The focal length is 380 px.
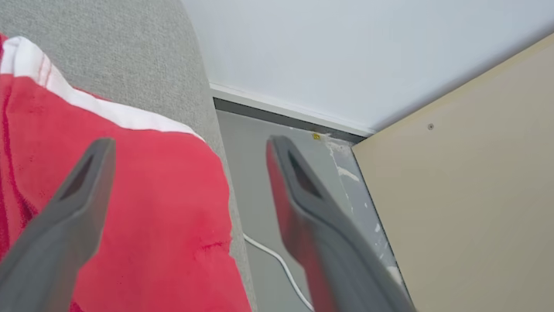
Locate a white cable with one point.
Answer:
(273, 253)

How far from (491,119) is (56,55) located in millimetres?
844

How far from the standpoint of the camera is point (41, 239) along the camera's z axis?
68 mm

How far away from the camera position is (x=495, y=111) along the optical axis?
0.836 metres

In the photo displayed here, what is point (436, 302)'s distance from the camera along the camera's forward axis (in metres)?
0.876

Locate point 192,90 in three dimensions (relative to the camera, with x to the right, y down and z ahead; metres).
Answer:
(-0.067, -0.053, 0.294)

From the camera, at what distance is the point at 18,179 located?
113 mm

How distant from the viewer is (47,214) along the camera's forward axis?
0.074 metres

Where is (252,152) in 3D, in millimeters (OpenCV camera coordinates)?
(-53, -10, 826)

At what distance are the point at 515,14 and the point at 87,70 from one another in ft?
2.630

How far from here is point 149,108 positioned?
0.244 meters

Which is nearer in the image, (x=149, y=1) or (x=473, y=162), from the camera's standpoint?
(x=149, y=1)

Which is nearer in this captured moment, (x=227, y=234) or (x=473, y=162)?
(x=227, y=234)

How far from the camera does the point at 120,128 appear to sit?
0.600ft

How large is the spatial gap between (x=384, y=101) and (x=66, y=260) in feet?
3.021

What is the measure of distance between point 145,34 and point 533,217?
763mm

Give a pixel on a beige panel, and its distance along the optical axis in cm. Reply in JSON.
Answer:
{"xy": [543, 203], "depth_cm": 75.9}

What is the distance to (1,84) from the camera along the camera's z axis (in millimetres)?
127
